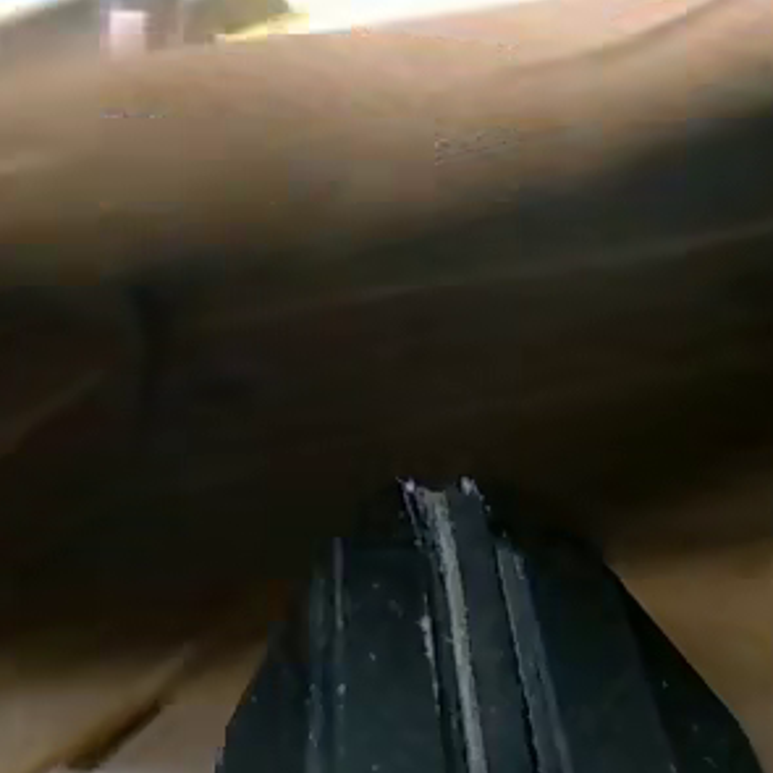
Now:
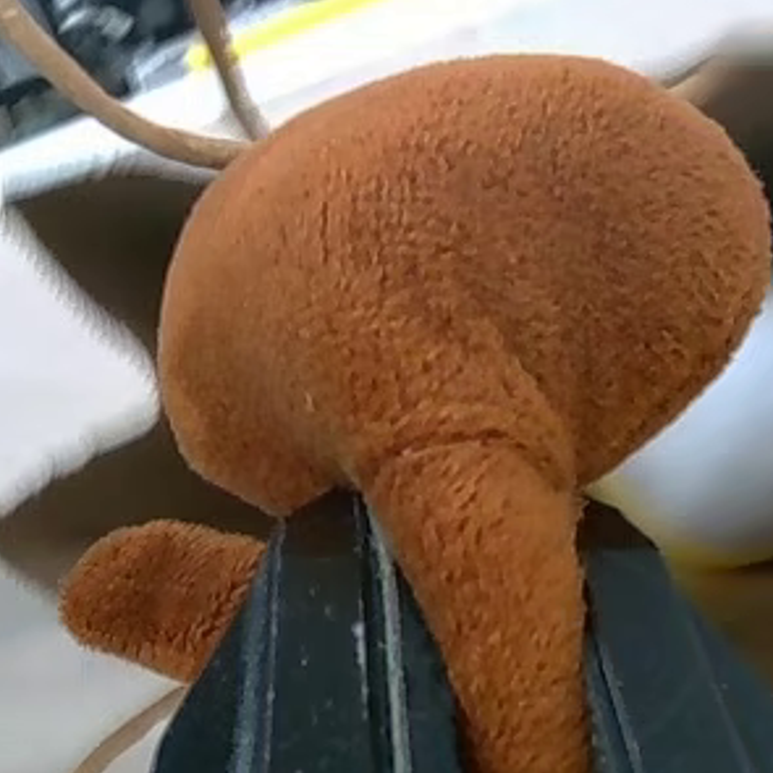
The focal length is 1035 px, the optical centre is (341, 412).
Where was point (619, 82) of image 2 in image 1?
moved
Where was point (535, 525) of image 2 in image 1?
moved
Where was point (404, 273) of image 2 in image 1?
moved
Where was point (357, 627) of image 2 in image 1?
on the gripper
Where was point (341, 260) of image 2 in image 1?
moved
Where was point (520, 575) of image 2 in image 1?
moved
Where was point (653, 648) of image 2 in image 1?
on the gripper
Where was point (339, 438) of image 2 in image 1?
moved
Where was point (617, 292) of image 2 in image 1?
moved
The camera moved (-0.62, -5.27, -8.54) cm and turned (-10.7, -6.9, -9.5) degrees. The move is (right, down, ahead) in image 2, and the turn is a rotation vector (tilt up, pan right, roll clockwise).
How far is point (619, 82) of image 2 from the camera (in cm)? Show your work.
Match in image 1: it moved, so can't triangulate
Depth: about 8.7 cm
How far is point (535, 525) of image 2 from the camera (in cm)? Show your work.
Match in image 1: it moved, so can't triangulate
Depth: about 7.0 cm
